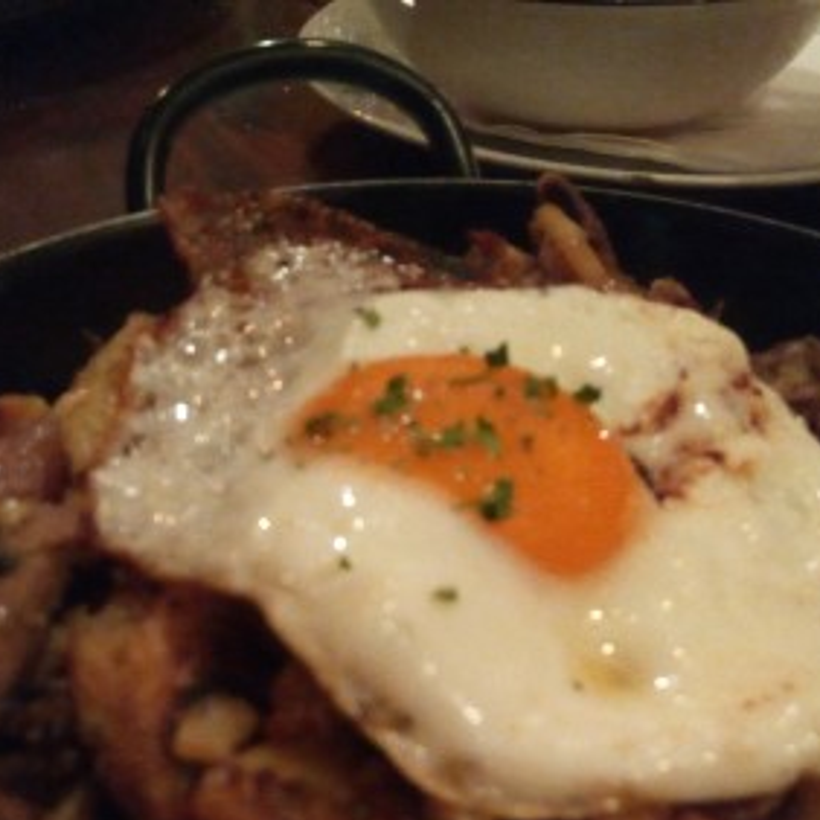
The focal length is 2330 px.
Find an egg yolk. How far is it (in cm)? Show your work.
Pixel: (487, 449)
Endpoints: (332, 385), (635, 513)
Size in the image = sqrt((635 - 332)^2 + (513 - 385)^2) = 329 px
True size ≈ 4.3 cm
Depth = focal length * true size / size in the image = 2330 * 4.3 / 329 = 30.5 cm
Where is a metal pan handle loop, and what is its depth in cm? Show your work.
Pixel: (289, 71)
Endpoints: (138, 120), (434, 88)
Size in the image = sqrt((434 - 138)^2 + (120 - 88)^2) = 298 px
True size ≈ 4.7 cm
Depth = focal length * true size / size in the image = 2330 * 4.7 / 298 = 36.7 cm
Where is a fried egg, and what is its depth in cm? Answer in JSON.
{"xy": [521, 530], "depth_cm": 30.0}
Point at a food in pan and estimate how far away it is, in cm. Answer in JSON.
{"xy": [440, 705], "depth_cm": 28.2}
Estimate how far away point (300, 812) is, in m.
0.27
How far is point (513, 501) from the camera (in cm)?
30.1
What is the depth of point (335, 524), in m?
0.30
